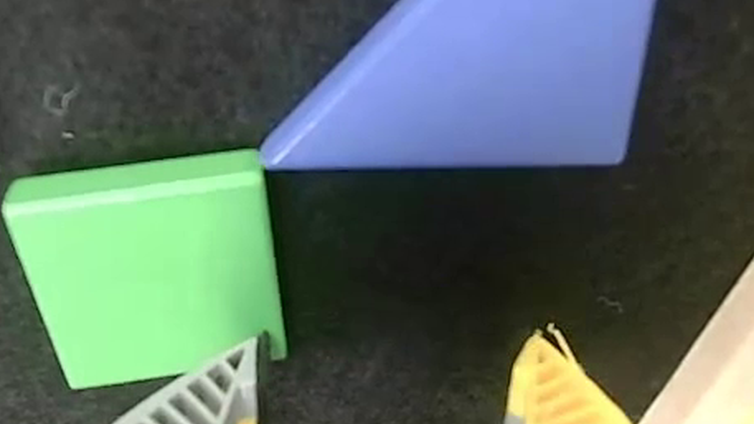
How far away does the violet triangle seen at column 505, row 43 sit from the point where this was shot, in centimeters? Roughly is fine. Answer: The range from the camera to the violet triangle seen at column 505, row 43 is 9 cm.
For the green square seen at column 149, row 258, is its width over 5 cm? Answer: Nope
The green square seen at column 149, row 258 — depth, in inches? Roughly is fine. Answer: The camera is separated from the green square seen at column 149, row 258 by 4 in.
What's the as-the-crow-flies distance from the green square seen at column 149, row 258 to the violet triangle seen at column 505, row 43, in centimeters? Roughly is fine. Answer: Measured in 3D, the distance from the green square seen at column 149, row 258 to the violet triangle seen at column 505, row 43 is 6 cm.
